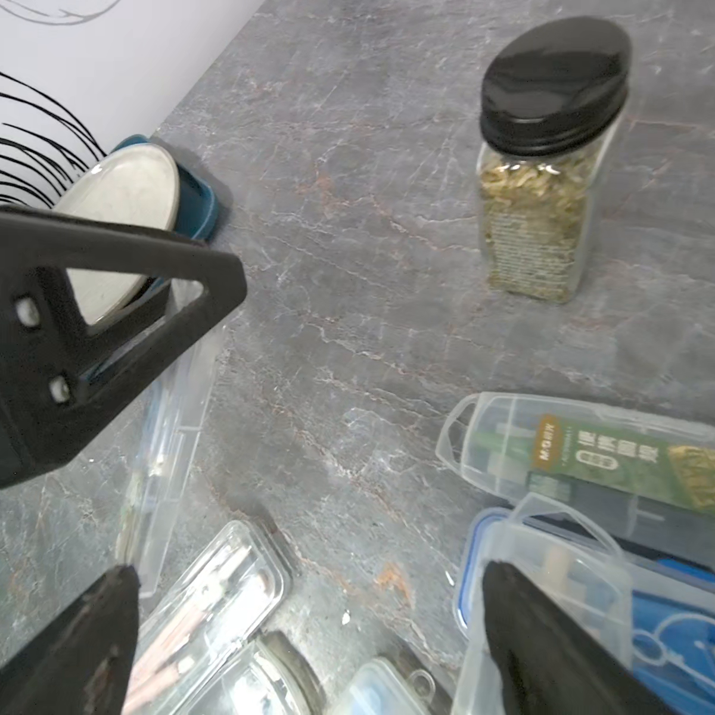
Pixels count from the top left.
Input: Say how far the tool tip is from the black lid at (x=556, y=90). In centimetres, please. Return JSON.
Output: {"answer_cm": 14.9}
